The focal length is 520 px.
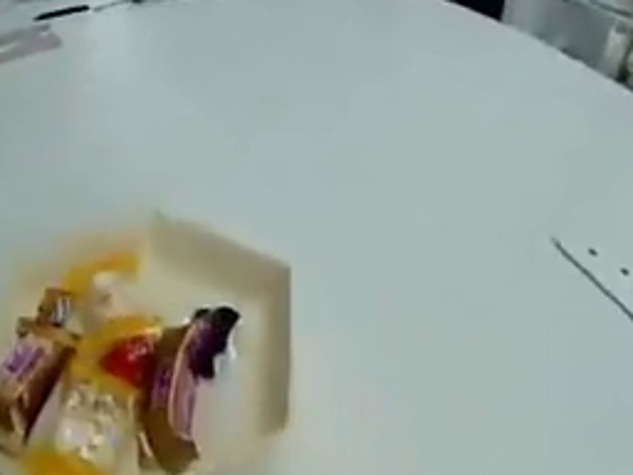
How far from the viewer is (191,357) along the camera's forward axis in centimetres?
26.3

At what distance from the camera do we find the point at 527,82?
786 millimetres

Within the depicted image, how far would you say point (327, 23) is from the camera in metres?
0.923

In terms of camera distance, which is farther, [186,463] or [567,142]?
[567,142]

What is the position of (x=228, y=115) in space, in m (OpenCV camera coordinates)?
(-0.097, -0.136, 0.559)

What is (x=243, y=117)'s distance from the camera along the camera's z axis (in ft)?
1.833

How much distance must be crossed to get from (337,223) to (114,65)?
476 mm

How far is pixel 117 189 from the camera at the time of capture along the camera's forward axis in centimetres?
43.3

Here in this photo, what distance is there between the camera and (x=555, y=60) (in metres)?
0.950

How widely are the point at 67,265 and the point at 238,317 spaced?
0.126 metres

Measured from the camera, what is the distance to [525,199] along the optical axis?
1.569ft

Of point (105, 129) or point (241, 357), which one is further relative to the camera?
point (105, 129)

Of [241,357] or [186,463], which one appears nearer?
[186,463]

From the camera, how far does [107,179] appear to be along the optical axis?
17.48 inches

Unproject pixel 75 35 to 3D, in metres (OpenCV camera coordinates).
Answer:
(-0.439, -0.379, 0.832)

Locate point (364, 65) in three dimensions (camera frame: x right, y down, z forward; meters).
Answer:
(0.067, -0.253, 0.732)

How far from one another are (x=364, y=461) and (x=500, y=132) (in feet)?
1.539

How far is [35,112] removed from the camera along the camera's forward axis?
56.3cm

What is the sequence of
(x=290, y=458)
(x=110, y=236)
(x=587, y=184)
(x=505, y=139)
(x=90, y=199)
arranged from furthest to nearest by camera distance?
(x=505, y=139), (x=587, y=184), (x=90, y=199), (x=110, y=236), (x=290, y=458)

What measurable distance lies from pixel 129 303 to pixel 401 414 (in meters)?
0.170

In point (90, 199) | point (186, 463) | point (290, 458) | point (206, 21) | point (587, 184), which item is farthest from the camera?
point (206, 21)

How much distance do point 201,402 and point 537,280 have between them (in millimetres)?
268

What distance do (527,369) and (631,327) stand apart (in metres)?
0.116
